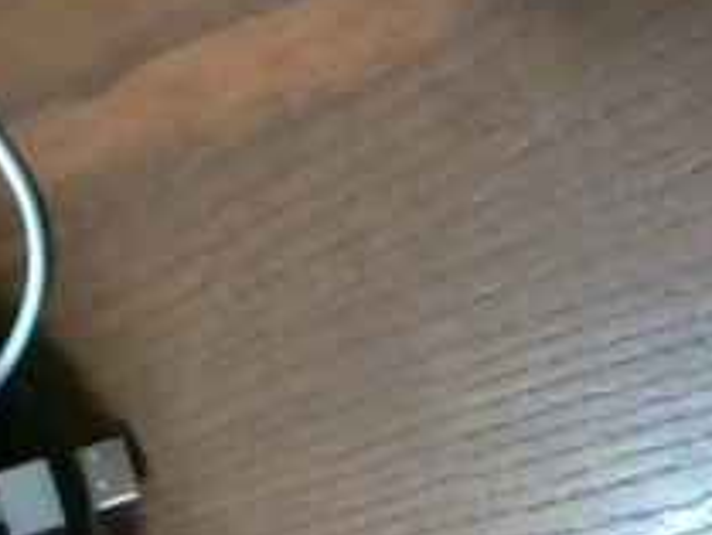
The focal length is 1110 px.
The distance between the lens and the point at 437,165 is 18.1 cm.
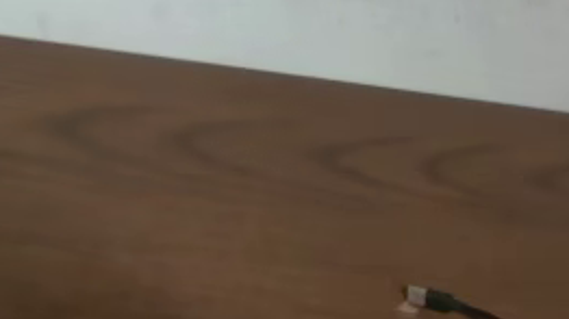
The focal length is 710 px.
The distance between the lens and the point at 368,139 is 58.5 cm.
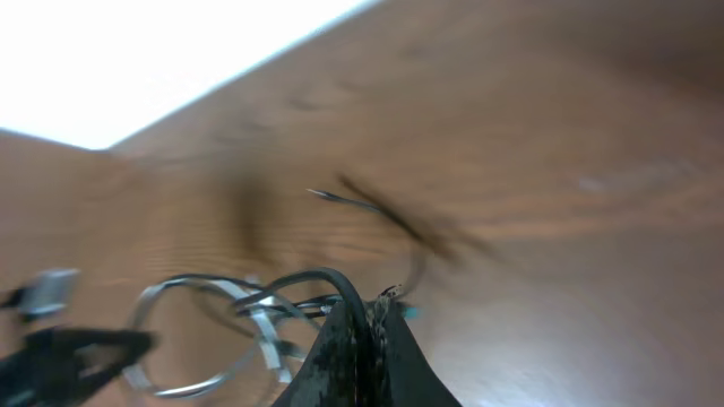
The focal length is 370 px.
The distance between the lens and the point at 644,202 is 29.5 cm.
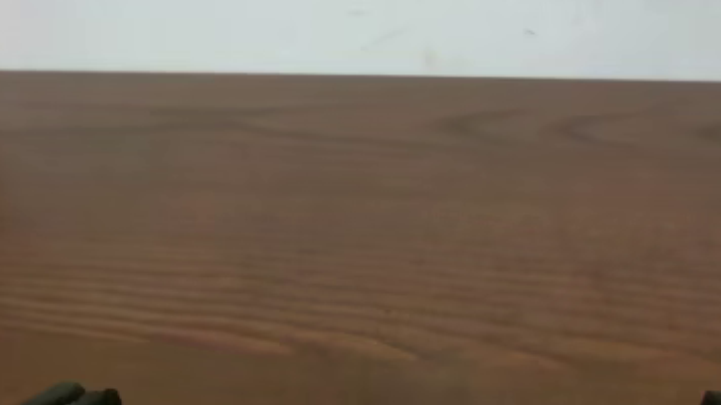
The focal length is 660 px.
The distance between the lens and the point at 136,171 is 49.8 cm.
